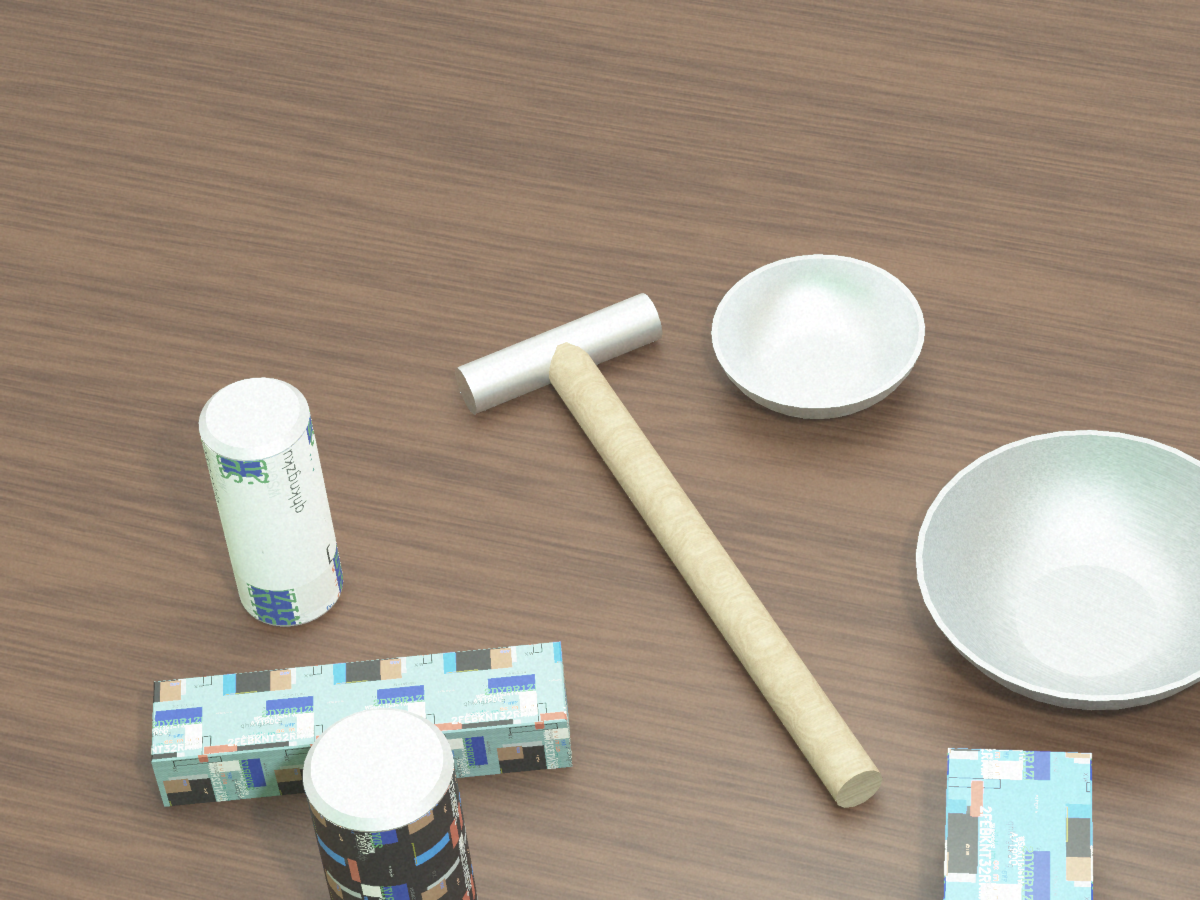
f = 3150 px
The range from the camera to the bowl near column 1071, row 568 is 1.57 m.
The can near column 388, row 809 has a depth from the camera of 1.35 m.
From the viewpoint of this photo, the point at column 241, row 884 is 1.48 m away.
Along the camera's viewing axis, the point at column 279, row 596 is 1.56 m out.
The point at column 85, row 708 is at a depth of 1.56 m.
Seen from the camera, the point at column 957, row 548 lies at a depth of 1.55 m.
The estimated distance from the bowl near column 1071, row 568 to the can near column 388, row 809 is 0.40 m.
